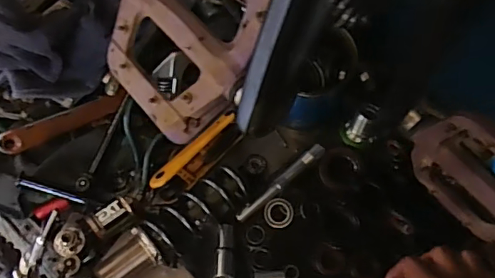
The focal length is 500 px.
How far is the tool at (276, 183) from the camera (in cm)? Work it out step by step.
Opposite edges: (237, 220), (322, 146)
True size across the line of sight ≈ 12.8 cm
Apparent size = sqrt((322 - 237)^2 + (220 - 146)^2) = 113 px
Distance from the camera = focal length * true size / apparent size = 500 * 12.8 / 113 = 56.6 cm
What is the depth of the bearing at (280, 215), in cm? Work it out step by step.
Opposite edges: (279, 197), (279, 228)
True size across the line of sight ≈ 3.5 cm
Apparent size = 228 - 197 = 31 px
Distance from the camera = focal length * true size / apparent size = 500 * 3.5 / 31 = 56.5 cm
